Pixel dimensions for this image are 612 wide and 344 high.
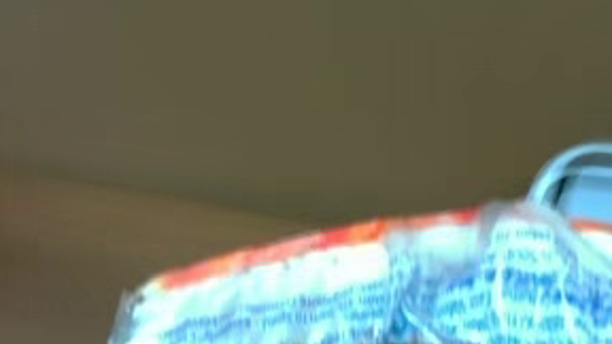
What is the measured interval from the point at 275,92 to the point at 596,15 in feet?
0.603

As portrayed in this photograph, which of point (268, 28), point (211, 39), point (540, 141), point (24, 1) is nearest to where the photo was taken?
point (540, 141)

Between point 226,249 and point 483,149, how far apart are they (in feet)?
0.606

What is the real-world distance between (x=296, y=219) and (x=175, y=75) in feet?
0.368

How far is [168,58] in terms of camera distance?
0.425 metres

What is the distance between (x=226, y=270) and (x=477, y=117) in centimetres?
27.3

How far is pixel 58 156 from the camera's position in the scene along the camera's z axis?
0.551 metres

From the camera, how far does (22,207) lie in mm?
554

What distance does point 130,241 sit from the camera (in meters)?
0.481

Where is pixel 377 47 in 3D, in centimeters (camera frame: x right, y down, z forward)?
(3.6, -6.0, 34.0)

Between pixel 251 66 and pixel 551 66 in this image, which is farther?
pixel 251 66

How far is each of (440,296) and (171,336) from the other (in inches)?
1.08

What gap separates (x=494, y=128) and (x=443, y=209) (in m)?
0.065

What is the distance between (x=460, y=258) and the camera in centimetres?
6.8

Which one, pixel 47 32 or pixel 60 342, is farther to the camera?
pixel 47 32

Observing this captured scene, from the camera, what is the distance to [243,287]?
74mm

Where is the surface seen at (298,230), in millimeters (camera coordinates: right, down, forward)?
(-3, 37, 443)

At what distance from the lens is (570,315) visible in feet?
0.197

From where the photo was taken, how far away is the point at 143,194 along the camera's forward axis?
523mm

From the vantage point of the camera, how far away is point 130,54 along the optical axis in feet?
1.441

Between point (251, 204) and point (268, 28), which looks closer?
point (268, 28)

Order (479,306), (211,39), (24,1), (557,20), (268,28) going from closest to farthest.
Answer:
(479,306) → (557,20) → (268,28) → (211,39) → (24,1)

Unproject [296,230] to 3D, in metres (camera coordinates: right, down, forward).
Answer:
(-0.004, 0.037, 0.444)
